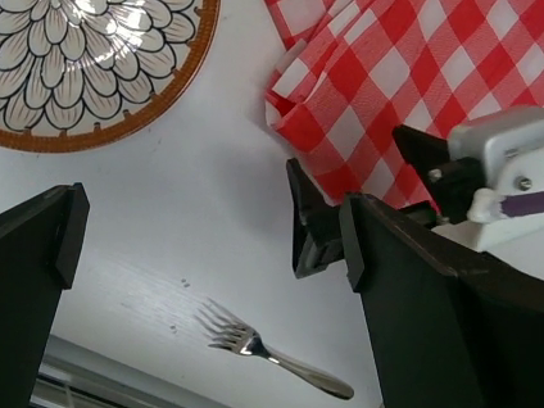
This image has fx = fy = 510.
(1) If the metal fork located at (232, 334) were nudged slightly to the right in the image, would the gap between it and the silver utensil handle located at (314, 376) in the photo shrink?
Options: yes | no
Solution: yes
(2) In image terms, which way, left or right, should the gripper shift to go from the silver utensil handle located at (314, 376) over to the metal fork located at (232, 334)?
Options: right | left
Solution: left
